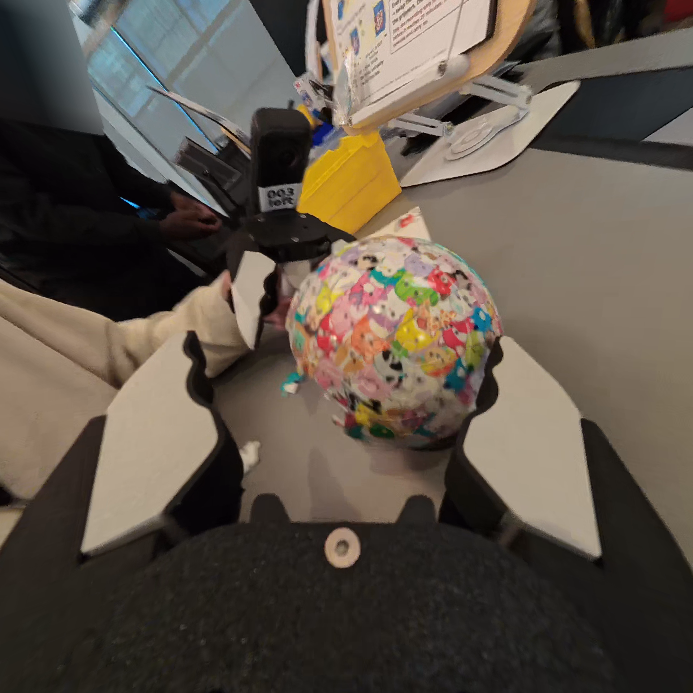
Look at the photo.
In this image, pixel (x=303, y=65) is behind pixel (x=312, y=452) by roughly 2.655 metres.
Seen from the camera, pixel (x=237, y=151) lies further off than the wooden board at pixel (x=505, y=42) by about 1.725 metres.
Between pixel (x=344, y=602) and pixel (x=324, y=445), the greater distance from the camera belongs to pixel (x=324, y=445).
Pixel (x=668, y=267) sits 0.182 metres from the camera.
The distance of pixel (x=684, y=552) from the wooden board at pixel (x=505, y=42) is about 0.379 metres.
The camera sees pixel (x=684, y=552) at a depth of 0.116 metres.
